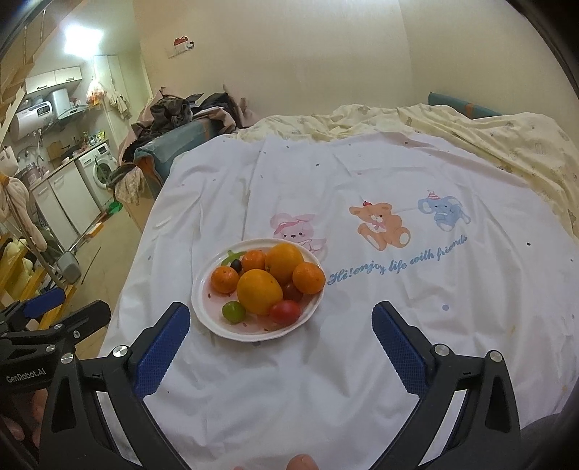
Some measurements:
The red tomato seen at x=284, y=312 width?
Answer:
Roughly 3.7 centimeters.
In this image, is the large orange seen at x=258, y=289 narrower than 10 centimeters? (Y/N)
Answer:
Y.
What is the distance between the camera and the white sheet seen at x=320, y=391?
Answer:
Roughly 19.8 centimeters.
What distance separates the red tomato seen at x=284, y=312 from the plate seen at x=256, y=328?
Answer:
Roughly 5.3 centimeters.
